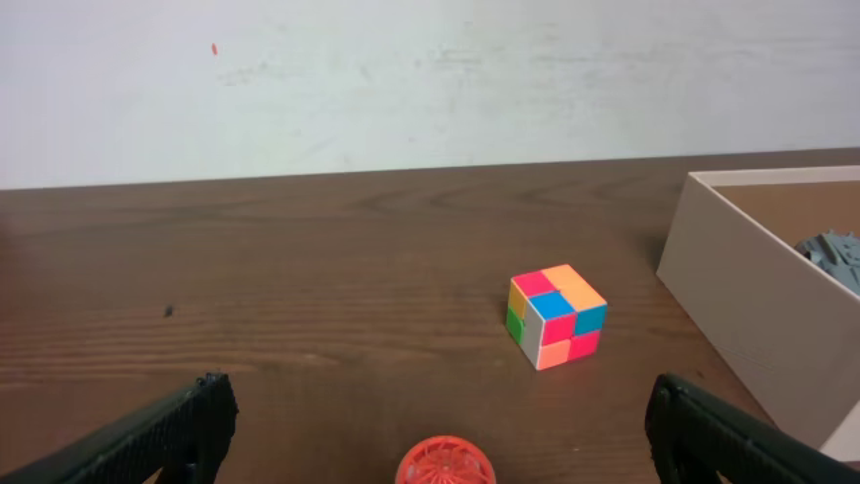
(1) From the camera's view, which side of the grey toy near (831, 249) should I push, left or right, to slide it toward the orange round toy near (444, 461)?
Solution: right
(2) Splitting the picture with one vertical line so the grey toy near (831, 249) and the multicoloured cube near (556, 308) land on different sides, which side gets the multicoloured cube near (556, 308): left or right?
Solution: left
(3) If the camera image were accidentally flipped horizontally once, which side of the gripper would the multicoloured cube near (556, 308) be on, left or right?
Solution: left
